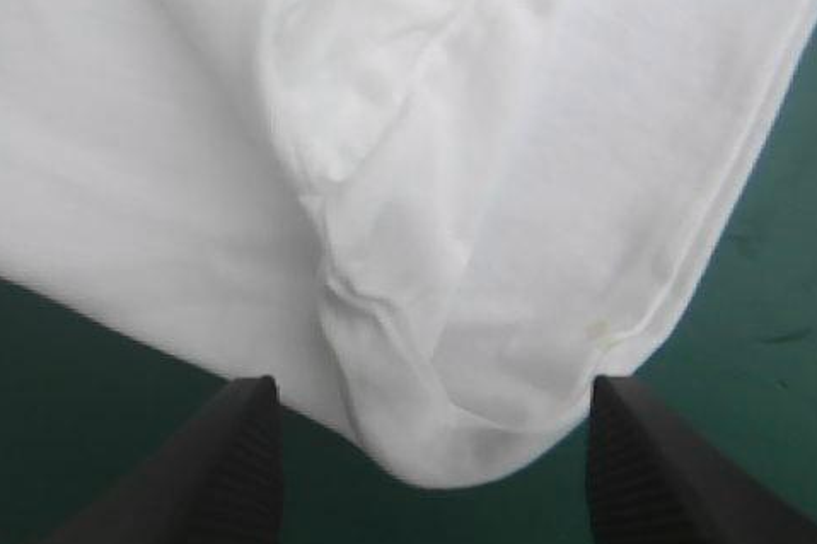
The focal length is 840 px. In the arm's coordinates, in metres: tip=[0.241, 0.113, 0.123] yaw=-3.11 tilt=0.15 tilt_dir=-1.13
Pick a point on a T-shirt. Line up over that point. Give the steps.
T-shirt: at (471, 428)
Spot straight below the gripper: (437, 331)
Gap right in the image ≈ 0.007 m
Gap up in the image ≈ -0.016 m
Image right, in the arm's axes = (cos(yaw), sin(yaw)) = (cos(-3.11), sin(-3.11)) = (-1.000, -0.032)
Image up, in the arm's axes = (-sin(yaw), cos(yaw)) = (0.032, -1.000)
Move = gap right × image right + gap up × image up = 0.007 × (-1.000, -0.032) + (-0.016) × (0.032, -1.000) = (-0.008, 0.016) m
Goal = tip + move = (0.241, 0.113) + (-0.008, 0.016) = (0.233, 0.129) m
Length of the move = √((-0.008)² + 0.016²) = 0.018 m
Lined up to begin with (within 0.02 m)? 0.018 < 0.02, so yes
